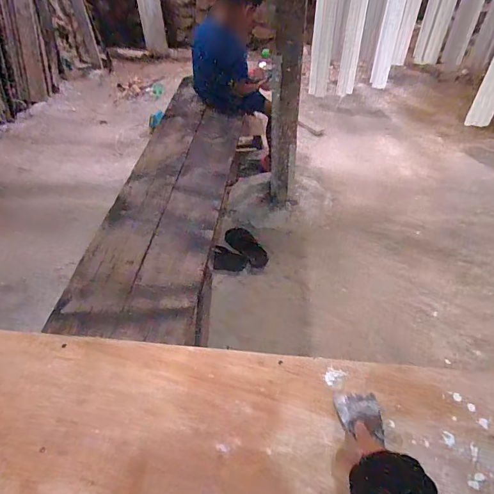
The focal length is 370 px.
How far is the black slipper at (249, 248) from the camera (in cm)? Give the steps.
Edge pixels: (227, 229), (265, 265)
Actual size parallel to the image plane: about 25.2 cm
Size in pixels = sqrt((265 - 227)^2 + (265 - 229)^2) = 52 px
Depth = focal length * actual size / size in pixels = 370 * 25.2 / 52 = 179.3 cm
